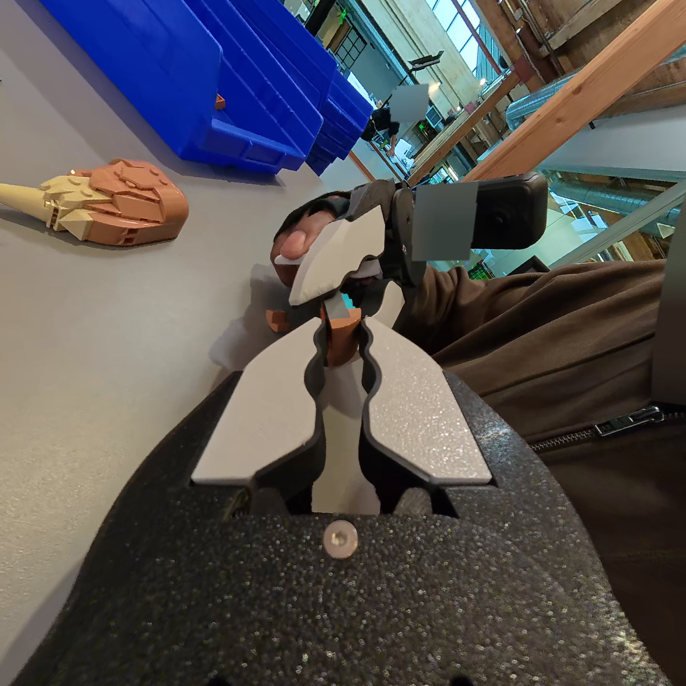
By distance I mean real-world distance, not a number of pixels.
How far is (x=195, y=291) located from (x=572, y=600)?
0.754 ft

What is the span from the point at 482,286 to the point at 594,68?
5.422 feet

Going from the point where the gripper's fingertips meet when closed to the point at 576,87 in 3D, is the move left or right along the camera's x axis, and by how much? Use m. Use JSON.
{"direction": "right", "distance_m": 1.014}

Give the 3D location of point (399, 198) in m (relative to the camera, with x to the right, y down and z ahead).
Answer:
(0.039, -0.098, 0.196)

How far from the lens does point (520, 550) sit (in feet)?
0.170

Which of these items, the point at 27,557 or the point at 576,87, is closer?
the point at 27,557

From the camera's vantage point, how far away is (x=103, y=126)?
234 mm

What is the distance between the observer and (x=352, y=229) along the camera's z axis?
0.513 ft

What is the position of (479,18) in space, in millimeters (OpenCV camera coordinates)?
(2008, -4765, 4230)

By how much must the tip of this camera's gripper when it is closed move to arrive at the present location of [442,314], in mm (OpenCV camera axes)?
(135, -29, 242)

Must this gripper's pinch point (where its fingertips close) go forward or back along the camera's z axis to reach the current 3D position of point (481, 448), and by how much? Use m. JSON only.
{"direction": "back", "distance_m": 0.074}

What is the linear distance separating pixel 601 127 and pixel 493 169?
380.9 centimetres

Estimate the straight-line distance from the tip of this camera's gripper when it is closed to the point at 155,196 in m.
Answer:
0.155

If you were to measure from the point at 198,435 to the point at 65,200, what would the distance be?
0.166 meters

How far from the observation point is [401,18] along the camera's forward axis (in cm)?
483.6

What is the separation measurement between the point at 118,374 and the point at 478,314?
1.235 feet

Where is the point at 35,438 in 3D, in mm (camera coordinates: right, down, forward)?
(-120, 37, 112)

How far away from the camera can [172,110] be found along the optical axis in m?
0.262

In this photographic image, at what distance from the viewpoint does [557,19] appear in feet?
12.351

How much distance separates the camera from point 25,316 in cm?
13.1

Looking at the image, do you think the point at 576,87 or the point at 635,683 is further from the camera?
the point at 576,87

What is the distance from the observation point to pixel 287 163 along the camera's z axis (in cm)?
40.0

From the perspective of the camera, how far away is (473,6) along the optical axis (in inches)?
164.75

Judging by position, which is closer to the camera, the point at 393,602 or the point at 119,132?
the point at 393,602

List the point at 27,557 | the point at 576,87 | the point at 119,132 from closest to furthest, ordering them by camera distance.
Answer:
1. the point at 27,557
2. the point at 119,132
3. the point at 576,87

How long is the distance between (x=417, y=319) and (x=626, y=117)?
5.151 m

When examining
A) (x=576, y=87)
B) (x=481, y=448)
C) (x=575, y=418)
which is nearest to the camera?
(x=481, y=448)
